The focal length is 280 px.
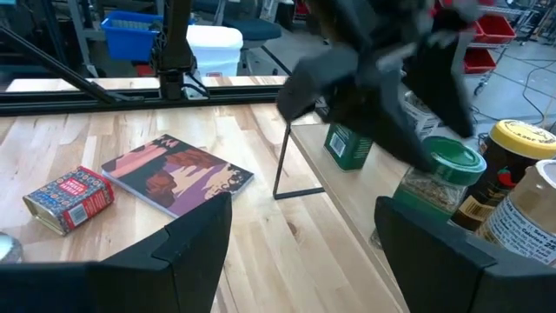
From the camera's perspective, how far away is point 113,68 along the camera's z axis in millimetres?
2186

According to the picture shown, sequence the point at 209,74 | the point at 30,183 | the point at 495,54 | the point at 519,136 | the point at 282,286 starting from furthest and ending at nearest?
the point at 495,54
the point at 209,74
the point at 30,183
the point at 282,286
the point at 519,136

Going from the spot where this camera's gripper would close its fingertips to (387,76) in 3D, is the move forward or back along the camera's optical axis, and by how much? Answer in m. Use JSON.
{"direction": "forward", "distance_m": 0.078}

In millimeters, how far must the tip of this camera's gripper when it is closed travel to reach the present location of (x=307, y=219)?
370

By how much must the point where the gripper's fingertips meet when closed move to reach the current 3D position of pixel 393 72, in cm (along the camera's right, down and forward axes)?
(6.9, -7.8, 8.5)

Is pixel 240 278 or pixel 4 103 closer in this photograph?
pixel 240 278

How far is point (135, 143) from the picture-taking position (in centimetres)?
56.0

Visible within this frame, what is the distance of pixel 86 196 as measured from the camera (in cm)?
38.3

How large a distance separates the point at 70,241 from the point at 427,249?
0.451 m

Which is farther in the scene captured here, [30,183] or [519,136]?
[30,183]

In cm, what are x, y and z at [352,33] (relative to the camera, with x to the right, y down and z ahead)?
(5.1, -8.8, 19.8)

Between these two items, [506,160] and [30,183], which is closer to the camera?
[506,160]

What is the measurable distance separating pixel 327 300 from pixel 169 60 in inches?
21.99

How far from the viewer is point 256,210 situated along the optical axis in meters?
0.467

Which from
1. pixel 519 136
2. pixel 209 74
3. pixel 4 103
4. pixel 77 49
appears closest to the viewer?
pixel 519 136

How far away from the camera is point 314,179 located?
55.1cm

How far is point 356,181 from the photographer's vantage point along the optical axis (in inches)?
13.06

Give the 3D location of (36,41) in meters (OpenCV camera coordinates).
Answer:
(-1.812, -0.872, 2.076)

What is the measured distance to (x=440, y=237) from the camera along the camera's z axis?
0.071m

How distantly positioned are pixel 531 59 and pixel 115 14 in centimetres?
481.9

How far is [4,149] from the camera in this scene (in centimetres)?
49.5

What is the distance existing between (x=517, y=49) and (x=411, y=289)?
209.53 inches

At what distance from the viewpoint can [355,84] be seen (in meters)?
0.170

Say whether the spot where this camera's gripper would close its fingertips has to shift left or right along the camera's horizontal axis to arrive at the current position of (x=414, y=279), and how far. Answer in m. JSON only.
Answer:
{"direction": "right", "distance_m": 0.029}

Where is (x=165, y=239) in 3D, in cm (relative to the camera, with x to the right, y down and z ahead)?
(-2.8, 2.0, 6.7)

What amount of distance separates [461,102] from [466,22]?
0.062 meters

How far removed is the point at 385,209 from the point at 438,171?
128mm
